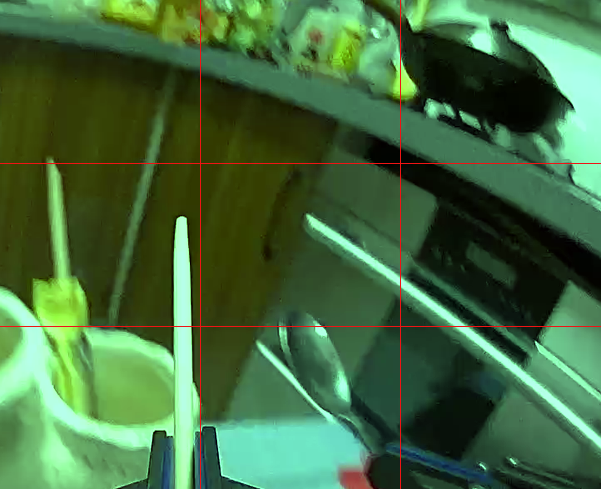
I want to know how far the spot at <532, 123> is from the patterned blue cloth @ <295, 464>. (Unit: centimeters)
around 73.7 centimeters

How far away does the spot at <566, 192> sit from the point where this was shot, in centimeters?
around 47.6 centimeters

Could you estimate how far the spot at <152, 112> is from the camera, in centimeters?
around 105.8 centimeters

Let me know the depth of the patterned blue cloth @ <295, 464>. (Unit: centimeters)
around 38.9 centimeters

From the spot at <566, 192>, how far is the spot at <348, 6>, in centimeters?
around 116.1 centimeters

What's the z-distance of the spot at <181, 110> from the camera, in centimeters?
around 102.1 centimeters

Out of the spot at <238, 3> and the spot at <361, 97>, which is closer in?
the spot at <361, 97>

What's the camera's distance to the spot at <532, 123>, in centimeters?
around 84.2 centimeters

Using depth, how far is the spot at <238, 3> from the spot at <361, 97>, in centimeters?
around 82.7 centimeters

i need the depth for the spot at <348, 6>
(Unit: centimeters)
around 143.0 centimeters

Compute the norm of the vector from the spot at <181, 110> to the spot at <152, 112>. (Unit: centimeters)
around 8.3 centimeters

